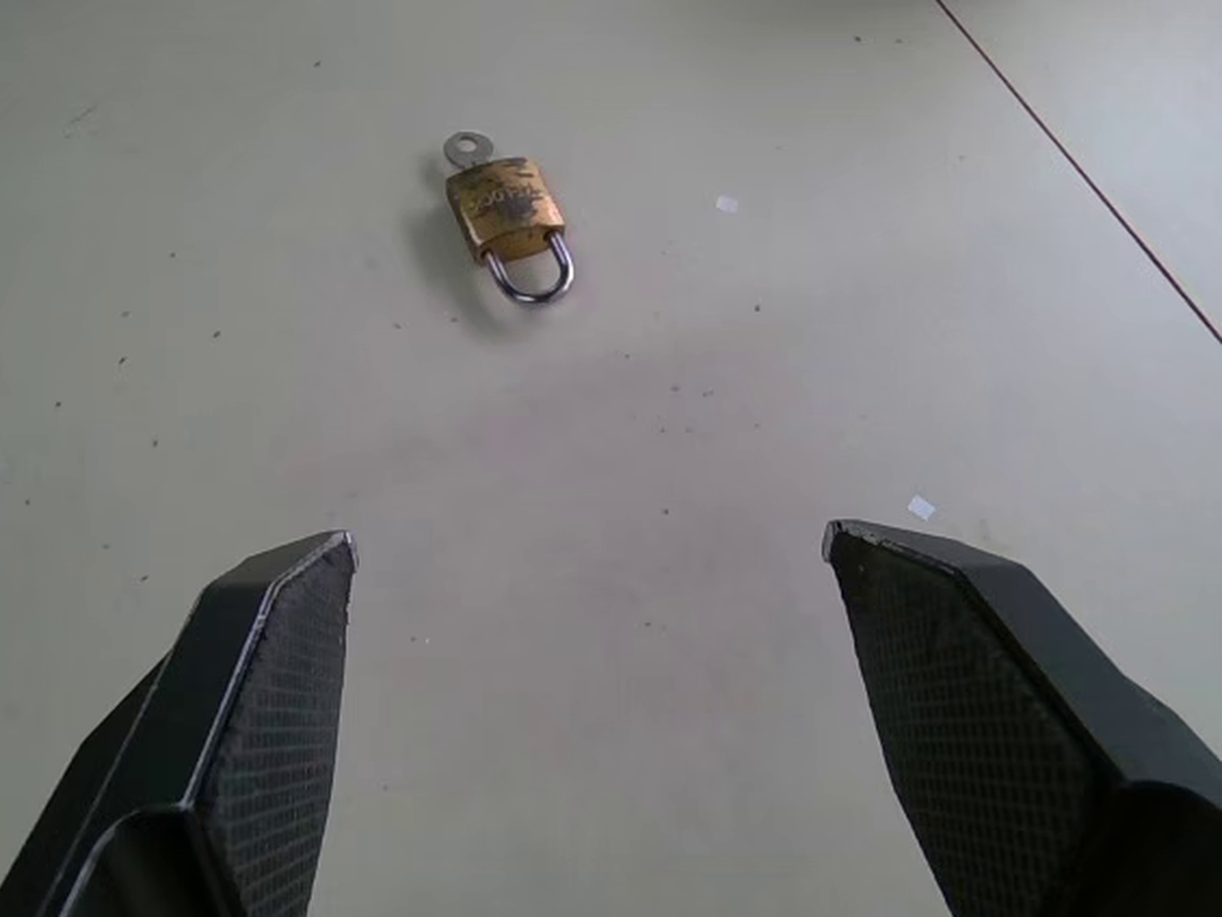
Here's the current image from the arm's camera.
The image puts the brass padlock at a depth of 21.5 centimetres.
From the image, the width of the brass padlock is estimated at 2.4 centimetres.
